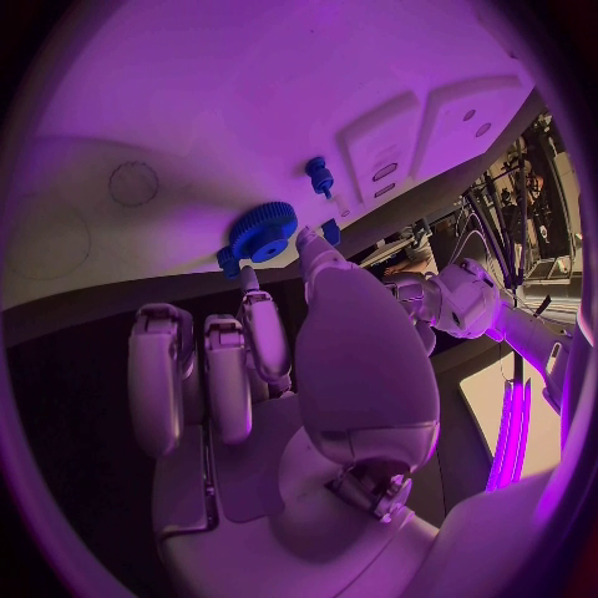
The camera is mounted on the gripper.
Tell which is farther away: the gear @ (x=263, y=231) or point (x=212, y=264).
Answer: point (x=212, y=264)
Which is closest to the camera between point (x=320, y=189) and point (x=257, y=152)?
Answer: point (x=257, y=152)
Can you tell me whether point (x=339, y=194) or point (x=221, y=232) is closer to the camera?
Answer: point (x=221, y=232)
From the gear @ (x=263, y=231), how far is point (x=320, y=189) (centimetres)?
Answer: about 5.2cm
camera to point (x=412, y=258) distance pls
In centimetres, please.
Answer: about 150.3cm
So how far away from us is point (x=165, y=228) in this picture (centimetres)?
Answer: about 8.6cm
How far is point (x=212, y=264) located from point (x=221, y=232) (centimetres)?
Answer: about 5.9cm
